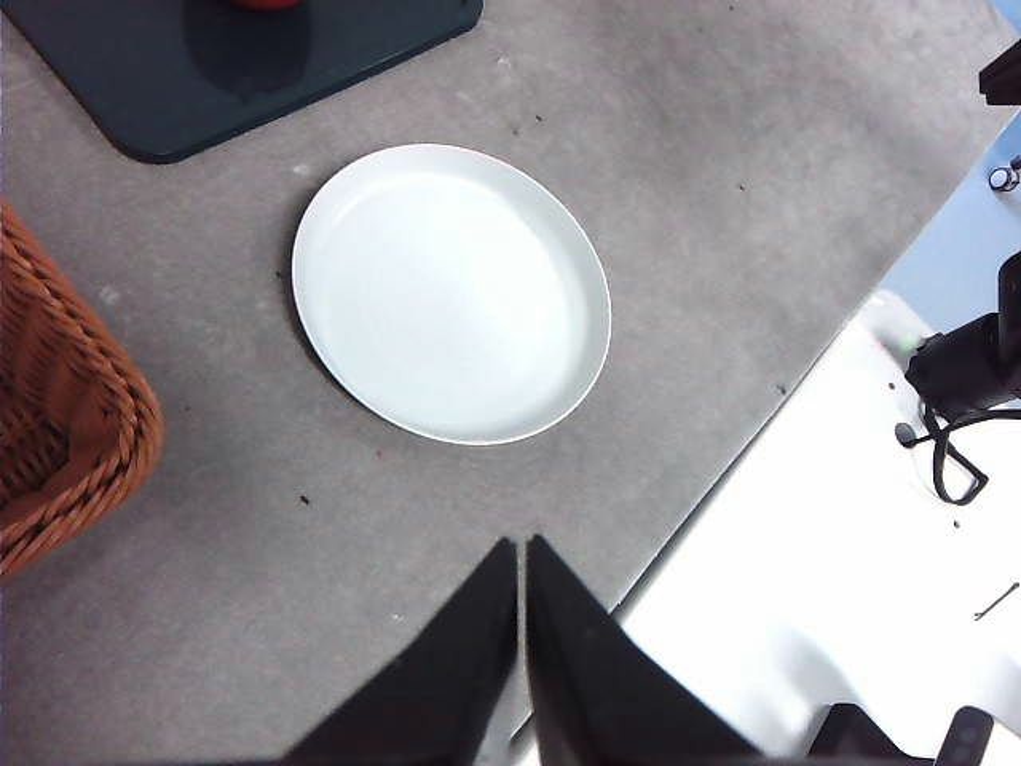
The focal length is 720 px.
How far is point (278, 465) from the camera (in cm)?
35.8
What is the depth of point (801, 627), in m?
0.436
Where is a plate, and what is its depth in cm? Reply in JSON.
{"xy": [452, 291], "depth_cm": 42.4}
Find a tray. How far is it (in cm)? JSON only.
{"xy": [224, 72], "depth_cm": 41.3}
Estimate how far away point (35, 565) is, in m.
0.307
